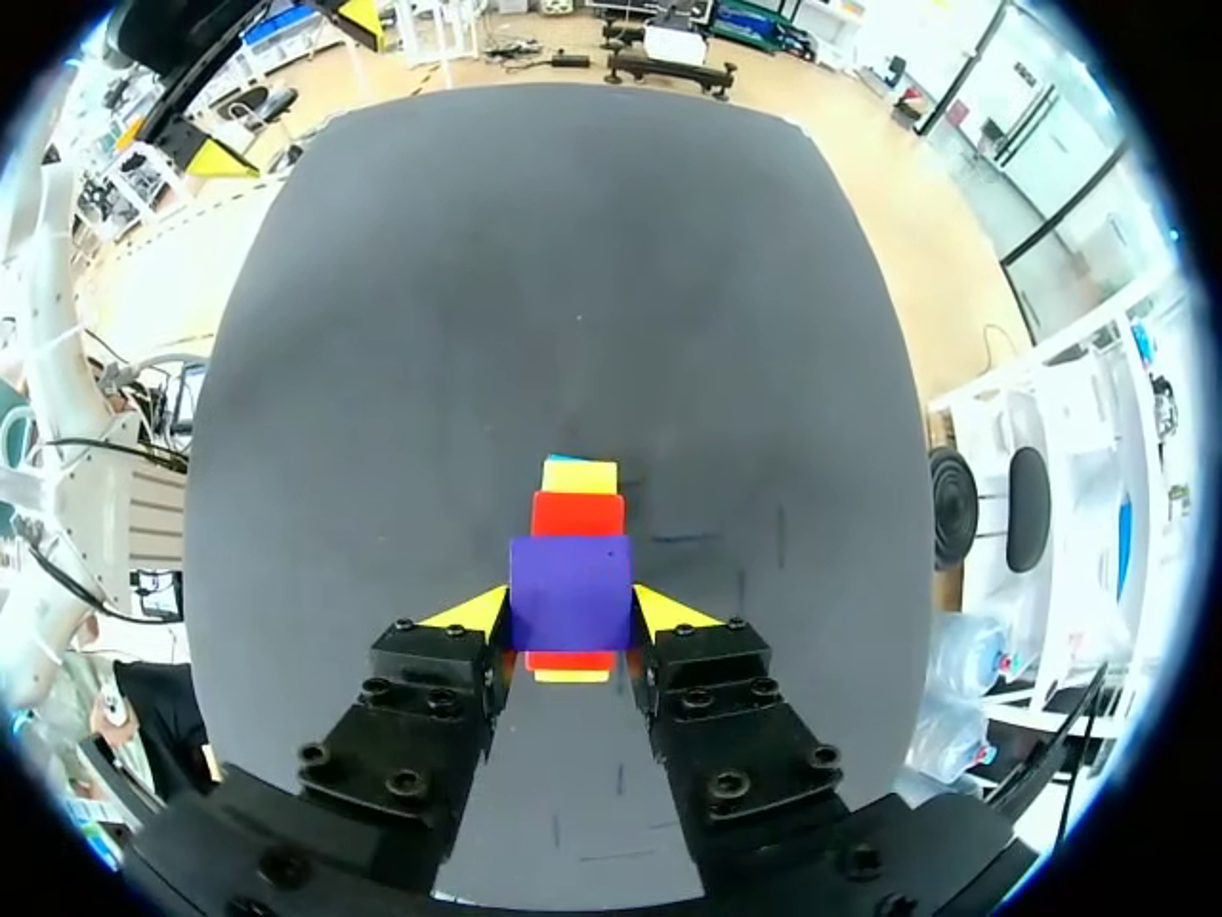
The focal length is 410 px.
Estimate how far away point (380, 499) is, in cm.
24.2
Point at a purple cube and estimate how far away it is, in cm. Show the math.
Pixel: (569, 581)
Endpoints: (510, 593), (631, 593)
Span in pixels = 631 - 510 = 121 px
Actual span ~ 3.0 cm
Depth = focal length * actual span / span in pixels = 410 * 3.0 / 121 = 10.2 cm
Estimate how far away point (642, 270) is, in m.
0.29
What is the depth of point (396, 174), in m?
0.31
